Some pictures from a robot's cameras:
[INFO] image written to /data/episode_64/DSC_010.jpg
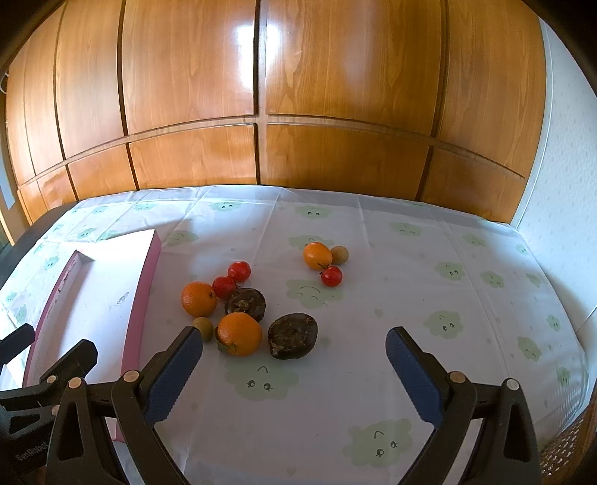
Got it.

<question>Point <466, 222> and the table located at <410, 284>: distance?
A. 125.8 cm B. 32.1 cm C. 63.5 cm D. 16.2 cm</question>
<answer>B.</answer>
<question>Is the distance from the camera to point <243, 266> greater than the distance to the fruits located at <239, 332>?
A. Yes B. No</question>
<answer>A.</answer>
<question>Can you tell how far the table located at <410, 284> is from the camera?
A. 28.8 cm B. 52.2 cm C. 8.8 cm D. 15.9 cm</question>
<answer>A.</answer>
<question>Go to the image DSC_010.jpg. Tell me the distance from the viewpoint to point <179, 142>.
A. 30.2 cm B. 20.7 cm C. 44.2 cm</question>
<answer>C.</answer>
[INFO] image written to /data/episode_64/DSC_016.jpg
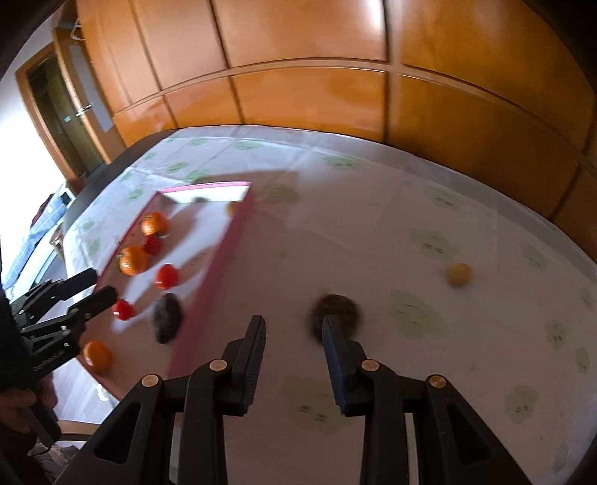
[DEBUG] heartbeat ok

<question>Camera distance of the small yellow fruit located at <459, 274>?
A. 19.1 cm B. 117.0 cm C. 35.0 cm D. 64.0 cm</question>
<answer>A.</answer>
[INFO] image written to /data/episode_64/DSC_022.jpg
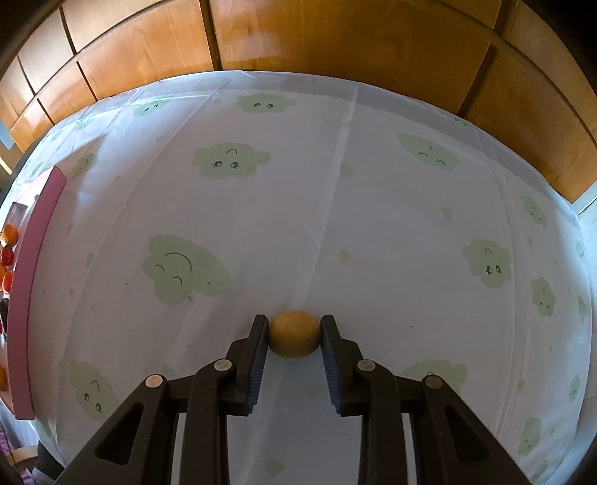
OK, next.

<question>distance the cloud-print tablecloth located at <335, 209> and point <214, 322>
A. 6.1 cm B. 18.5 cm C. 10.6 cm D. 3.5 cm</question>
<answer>C.</answer>
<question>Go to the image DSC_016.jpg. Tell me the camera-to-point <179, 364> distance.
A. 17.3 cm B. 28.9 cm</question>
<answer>A.</answer>
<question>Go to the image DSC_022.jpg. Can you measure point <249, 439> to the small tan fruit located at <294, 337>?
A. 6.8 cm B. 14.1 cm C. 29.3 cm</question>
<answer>A.</answer>
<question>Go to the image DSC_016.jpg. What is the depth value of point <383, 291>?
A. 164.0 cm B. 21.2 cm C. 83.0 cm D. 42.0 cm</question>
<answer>B.</answer>
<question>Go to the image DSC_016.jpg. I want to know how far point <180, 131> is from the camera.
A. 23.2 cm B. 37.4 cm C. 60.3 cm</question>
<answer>C.</answer>
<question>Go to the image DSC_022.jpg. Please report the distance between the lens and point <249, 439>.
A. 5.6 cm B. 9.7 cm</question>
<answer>B.</answer>
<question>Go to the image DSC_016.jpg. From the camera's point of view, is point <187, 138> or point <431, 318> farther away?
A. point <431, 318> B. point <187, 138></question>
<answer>B.</answer>
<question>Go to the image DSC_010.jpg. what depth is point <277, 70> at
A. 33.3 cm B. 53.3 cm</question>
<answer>A.</answer>
